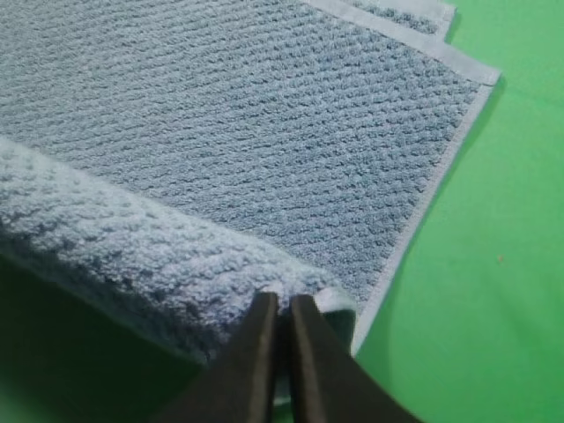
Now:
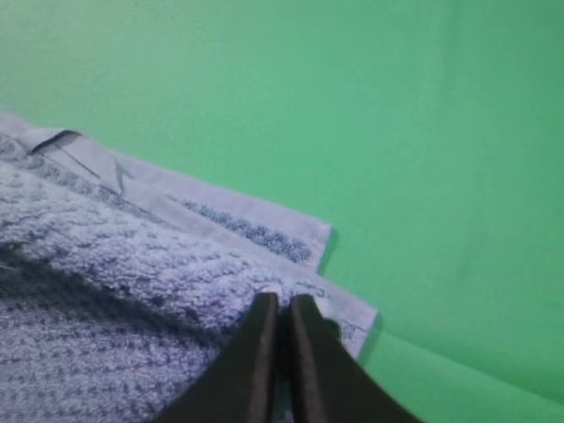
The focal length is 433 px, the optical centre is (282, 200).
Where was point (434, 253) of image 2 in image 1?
[552, 26]
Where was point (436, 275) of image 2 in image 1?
[555, 43]
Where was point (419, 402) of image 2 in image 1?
[541, 142]
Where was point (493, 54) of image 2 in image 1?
out of view
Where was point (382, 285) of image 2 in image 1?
[504, 53]
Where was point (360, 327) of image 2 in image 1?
[485, 83]
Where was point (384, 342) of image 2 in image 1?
[506, 97]
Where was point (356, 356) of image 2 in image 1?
[481, 104]
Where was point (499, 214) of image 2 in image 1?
out of view
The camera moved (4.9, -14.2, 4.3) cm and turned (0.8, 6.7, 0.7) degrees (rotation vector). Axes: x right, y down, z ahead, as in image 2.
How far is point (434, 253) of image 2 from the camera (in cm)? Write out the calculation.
Match in image 1: (552, 26)
Lens distortion: small
With the camera's turn undone = (552, 26) rotated by (-0.8, -6.7, -0.7) degrees = (483, 41)
Shift in y = 41 - 253 = -212 px
Pixels from centre = 41 - 200 = -159 px
Depth = (focal length × move down - pixels from centre × move ahead) / shift = (433 × (-14.2) - (-159) × 4.3) / (-212) = (-6148.6 - (-683.7)) / (-212) = -5464.9 / (-212) = 25.8 cm
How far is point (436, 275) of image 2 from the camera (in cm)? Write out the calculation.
Match in image 1: (555, 43)
Lens distortion: small
With the camera's turn undone = (555, 43) rotated by (-0.8, -6.7, -0.7) degrees = (486, 57)
Shift in y = 57 - 275 = -218 px
Pixels from centre = 57 - 200 = -143 px
Depth = (focal length × move down - pixels from centre × move ahead) / shift = (433 × (-14.2) - (-143) × 4.3) / (-218) = (-6148.6 - (-614.9)) / (-218) = -5533.7 / (-218) = 25.4 cm
